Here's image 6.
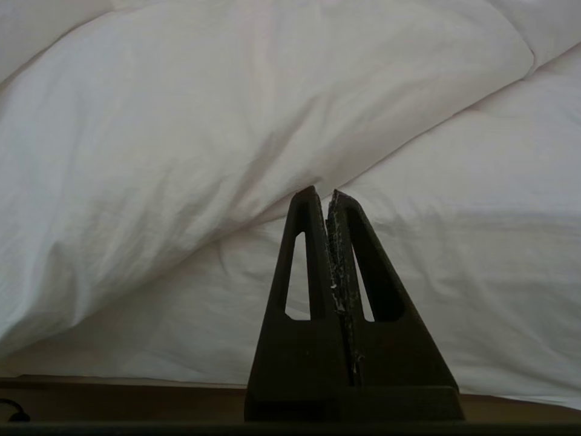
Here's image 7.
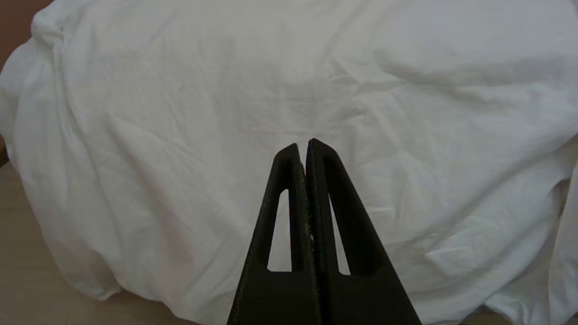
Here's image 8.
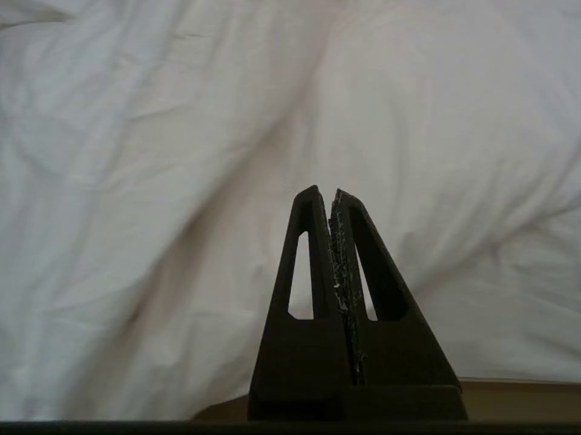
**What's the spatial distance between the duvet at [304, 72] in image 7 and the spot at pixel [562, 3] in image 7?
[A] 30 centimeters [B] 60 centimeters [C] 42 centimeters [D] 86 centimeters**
A

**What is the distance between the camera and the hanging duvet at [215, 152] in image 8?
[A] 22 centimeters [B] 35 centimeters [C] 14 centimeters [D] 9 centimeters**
A

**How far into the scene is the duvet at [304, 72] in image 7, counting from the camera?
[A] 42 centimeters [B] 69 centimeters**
A

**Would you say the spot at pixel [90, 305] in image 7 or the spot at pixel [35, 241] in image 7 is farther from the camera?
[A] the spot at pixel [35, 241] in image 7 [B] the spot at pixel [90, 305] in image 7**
A

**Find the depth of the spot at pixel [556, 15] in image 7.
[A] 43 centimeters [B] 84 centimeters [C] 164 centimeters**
A

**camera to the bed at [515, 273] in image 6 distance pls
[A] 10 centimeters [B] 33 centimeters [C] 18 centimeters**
B

